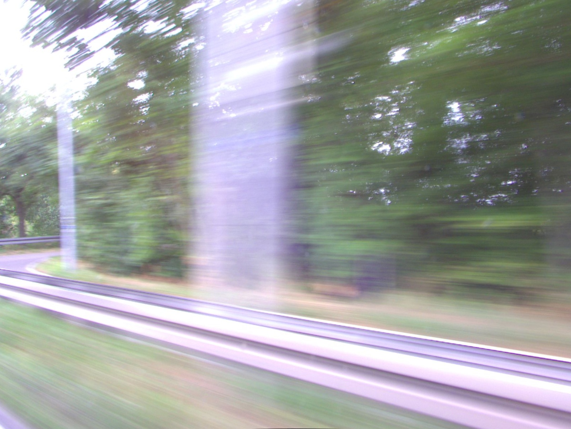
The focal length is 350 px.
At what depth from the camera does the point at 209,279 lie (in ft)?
25.3

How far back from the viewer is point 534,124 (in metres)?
7.57

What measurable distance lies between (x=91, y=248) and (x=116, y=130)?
20.5 ft

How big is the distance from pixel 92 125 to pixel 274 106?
7.34 m

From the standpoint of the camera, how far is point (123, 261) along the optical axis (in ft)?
36.2

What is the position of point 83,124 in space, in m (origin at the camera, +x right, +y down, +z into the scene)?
(-4.66, -2.00, 8.28)

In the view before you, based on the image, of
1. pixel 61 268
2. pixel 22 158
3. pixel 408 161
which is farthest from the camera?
pixel 22 158

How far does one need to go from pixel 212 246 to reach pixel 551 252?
7.15 metres

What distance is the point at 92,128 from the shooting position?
844cm

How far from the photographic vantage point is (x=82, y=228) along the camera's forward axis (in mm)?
13066

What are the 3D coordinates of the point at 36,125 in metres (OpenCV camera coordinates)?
(-9.06, -3.12, 13.12)

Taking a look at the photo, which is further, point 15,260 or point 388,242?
point 15,260

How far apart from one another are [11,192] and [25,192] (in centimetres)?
256

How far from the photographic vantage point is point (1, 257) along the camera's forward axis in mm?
16625

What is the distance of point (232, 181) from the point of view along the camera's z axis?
279 cm

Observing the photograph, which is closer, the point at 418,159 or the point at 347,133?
the point at 347,133

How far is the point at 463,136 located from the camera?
27.3 ft

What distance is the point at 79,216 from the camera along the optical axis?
13.1 metres

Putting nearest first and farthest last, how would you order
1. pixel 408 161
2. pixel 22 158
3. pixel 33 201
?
pixel 408 161
pixel 22 158
pixel 33 201

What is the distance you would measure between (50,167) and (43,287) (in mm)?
10299

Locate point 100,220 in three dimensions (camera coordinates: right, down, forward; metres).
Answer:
(-6.44, 0.20, 12.41)

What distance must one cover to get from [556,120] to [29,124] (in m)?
16.0

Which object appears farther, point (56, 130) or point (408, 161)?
point (56, 130)
